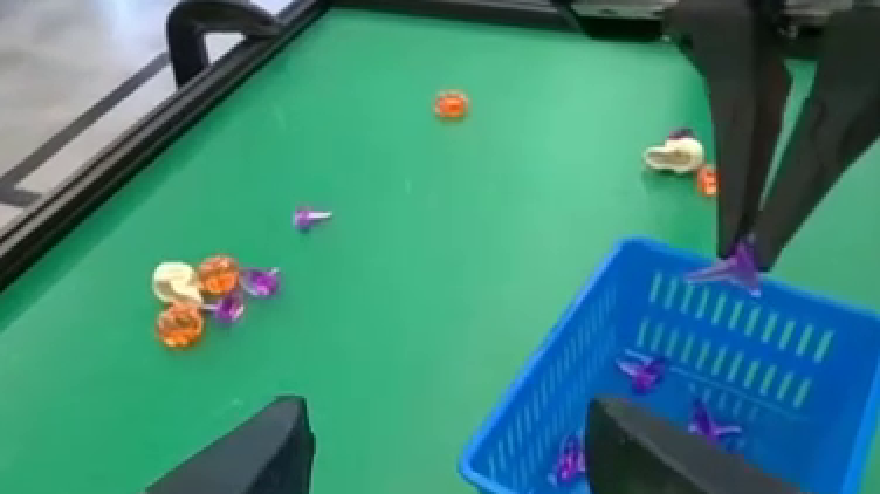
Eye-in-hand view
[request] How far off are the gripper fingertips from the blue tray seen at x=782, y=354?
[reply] about 26.6 cm
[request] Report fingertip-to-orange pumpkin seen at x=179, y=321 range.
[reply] about 30.1 cm
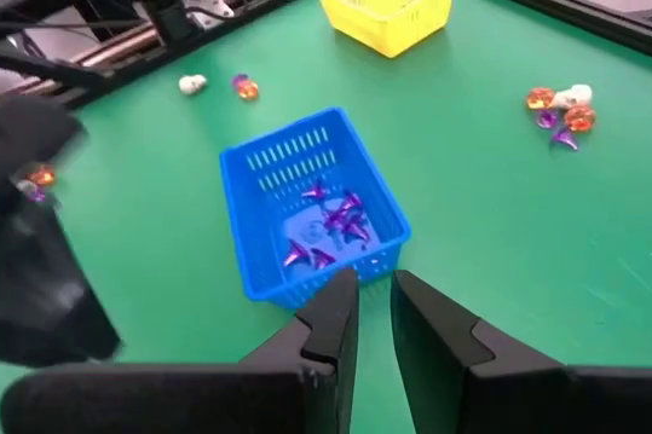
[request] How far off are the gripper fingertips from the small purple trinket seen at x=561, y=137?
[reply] about 30.1 cm
